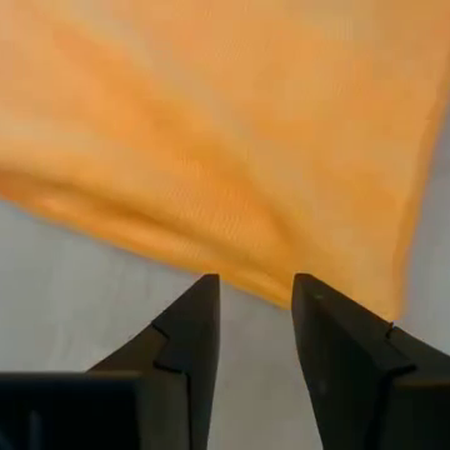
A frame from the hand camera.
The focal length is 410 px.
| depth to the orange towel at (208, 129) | 18.7 cm |
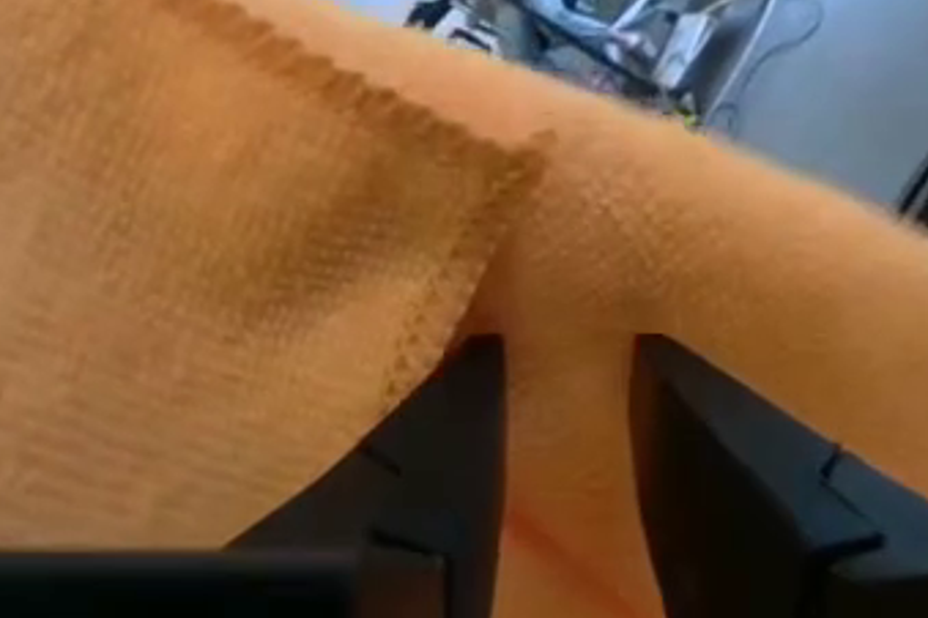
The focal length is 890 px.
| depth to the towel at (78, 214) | 10.4 cm |
